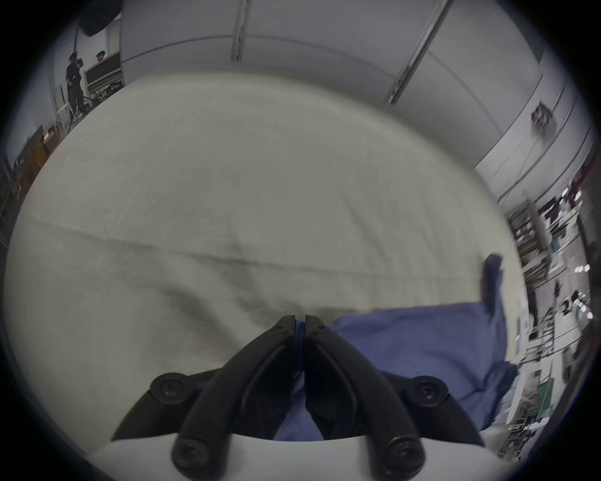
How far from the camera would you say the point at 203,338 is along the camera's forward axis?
146mm

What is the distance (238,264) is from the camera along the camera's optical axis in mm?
204

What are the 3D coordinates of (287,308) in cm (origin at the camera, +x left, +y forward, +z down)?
(1.4, 17.9, 7.1)

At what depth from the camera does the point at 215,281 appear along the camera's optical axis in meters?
0.187

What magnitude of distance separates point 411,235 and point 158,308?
0.384 meters

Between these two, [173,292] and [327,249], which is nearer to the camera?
[173,292]

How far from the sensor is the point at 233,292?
18.2cm

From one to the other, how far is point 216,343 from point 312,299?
0.367 ft

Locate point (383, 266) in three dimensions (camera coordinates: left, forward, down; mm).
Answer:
(-113, 225, 34)

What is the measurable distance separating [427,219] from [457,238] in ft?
0.280

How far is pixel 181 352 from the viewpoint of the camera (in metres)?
0.131

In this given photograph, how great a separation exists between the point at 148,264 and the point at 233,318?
0.485 ft

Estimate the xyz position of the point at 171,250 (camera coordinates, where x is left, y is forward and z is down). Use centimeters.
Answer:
(17.6, 20.2, 1.3)

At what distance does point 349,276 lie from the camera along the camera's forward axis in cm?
21.0

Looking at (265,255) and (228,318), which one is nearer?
(228,318)

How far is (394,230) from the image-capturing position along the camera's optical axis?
0.887ft

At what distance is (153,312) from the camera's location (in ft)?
0.485

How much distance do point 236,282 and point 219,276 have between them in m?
0.023

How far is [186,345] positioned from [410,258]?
12.25 inches

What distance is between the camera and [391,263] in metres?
0.228
